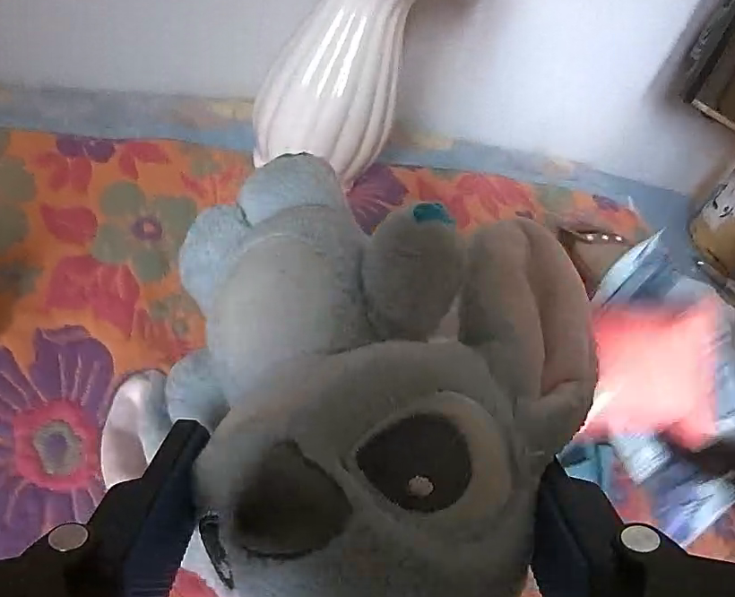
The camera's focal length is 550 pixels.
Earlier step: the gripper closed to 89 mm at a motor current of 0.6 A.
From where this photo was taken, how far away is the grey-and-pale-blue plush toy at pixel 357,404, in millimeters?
About 91 mm.
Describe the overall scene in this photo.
A gripper with dark jaws is around a plush toy with big dark eyes and large ears, above a brightly coloured floral fabric. Behind the toy is a glossy, pale ribbed object against a light wall. On the right are a blurry pinkish-red item and some other clutter.
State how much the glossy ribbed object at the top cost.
I can't tell from the photo.
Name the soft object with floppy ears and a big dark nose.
It is a plush toy.
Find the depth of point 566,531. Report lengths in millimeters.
79 mm or so.
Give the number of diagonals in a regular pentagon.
Five
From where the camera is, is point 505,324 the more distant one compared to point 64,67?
no
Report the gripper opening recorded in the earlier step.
89 mm
